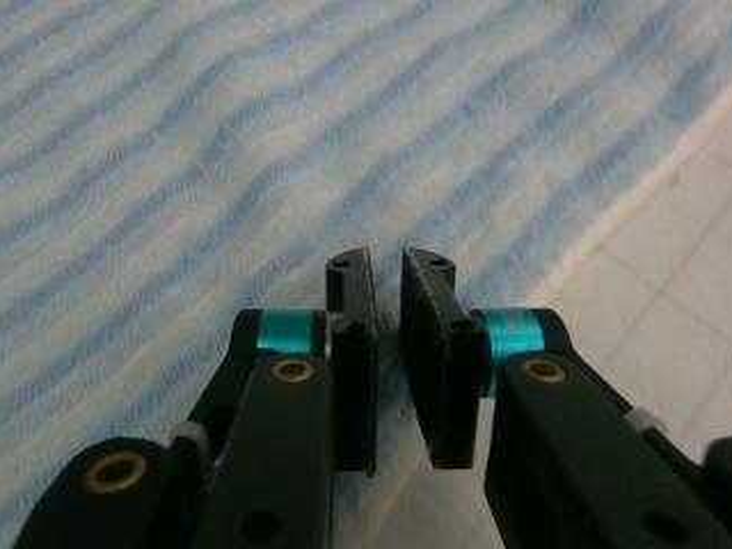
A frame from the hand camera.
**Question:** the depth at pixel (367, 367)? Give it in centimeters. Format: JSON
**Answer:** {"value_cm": 7.5}

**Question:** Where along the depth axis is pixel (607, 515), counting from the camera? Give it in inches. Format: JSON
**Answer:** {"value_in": 1.9}

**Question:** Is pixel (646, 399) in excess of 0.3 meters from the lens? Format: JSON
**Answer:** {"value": false}

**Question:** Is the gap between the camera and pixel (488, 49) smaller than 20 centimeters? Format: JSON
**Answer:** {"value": true}

